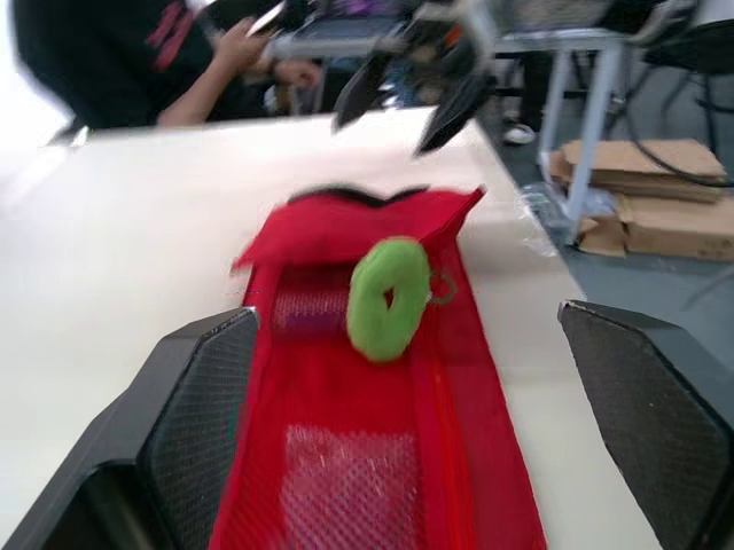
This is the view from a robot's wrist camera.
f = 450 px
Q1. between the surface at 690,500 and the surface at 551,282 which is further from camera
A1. The surface at 551,282.

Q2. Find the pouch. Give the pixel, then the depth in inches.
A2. 379,460, 8.9 inches

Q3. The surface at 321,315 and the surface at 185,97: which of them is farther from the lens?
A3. The surface at 185,97.

